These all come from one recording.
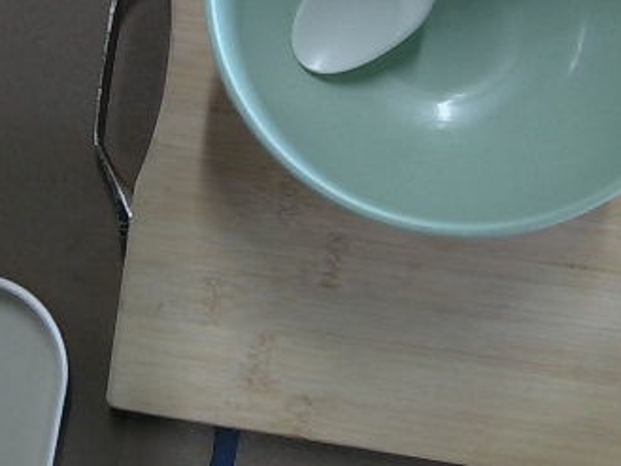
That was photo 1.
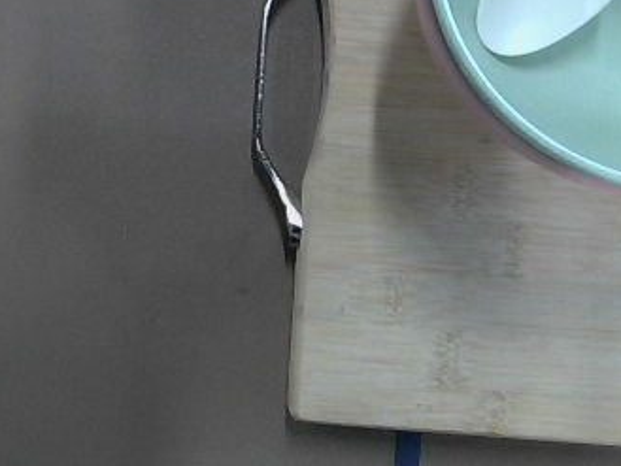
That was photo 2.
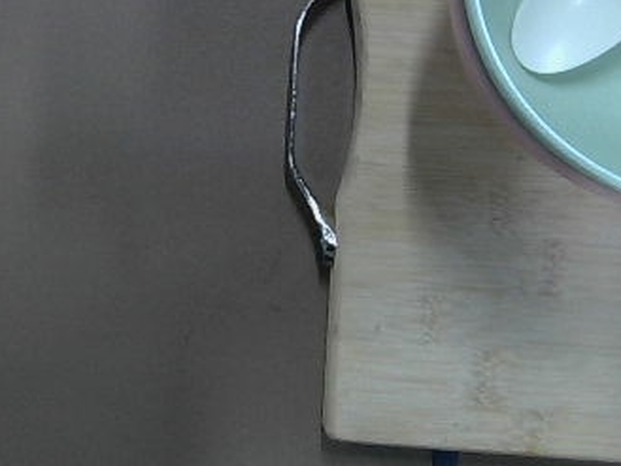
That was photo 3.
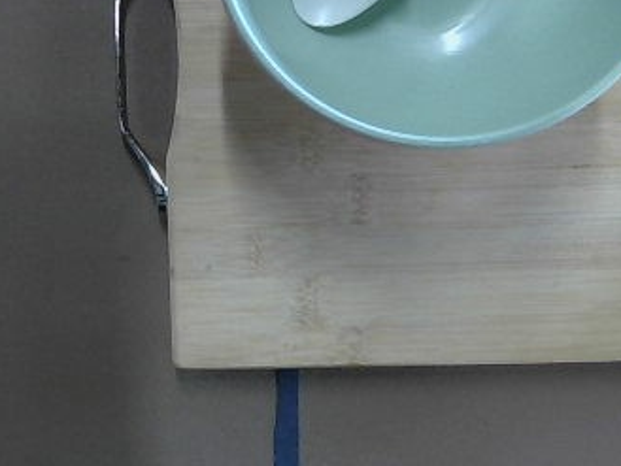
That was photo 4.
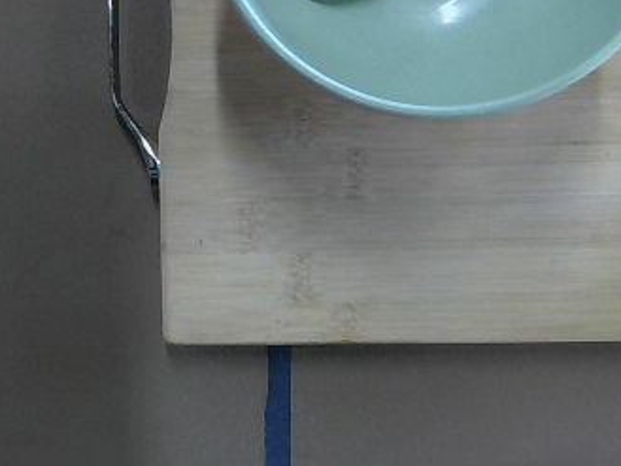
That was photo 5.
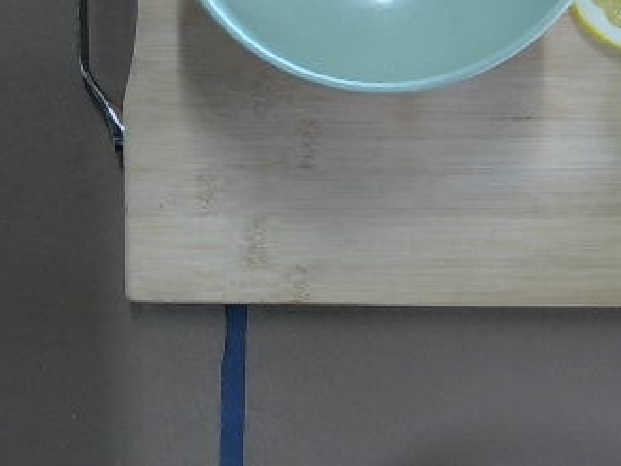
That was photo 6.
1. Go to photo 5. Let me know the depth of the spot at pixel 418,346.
34.2 cm
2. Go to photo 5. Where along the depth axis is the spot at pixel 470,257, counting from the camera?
32.9 cm
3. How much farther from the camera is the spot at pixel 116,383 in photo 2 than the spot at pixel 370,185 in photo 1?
6.1 cm
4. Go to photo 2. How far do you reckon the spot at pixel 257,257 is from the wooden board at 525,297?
9.2 cm
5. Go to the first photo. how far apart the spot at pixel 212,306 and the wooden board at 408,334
6.8 cm
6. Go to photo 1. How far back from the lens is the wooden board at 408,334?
30.8 cm
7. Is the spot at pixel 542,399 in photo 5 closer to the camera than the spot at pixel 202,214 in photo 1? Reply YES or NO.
NO
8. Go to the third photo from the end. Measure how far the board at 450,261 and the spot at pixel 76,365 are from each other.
14.9 cm
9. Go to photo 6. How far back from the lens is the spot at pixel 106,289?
35.1 cm
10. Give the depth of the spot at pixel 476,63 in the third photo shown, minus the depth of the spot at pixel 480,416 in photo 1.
-6.8 cm
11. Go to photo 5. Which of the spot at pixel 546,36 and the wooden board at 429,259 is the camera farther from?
The wooden board at 429,259
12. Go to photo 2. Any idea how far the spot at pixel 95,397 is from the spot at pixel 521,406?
14.5 cm
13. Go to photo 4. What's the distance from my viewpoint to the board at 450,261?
33.3 cm
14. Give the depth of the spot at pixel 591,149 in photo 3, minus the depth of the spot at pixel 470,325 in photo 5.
-7.3 cm
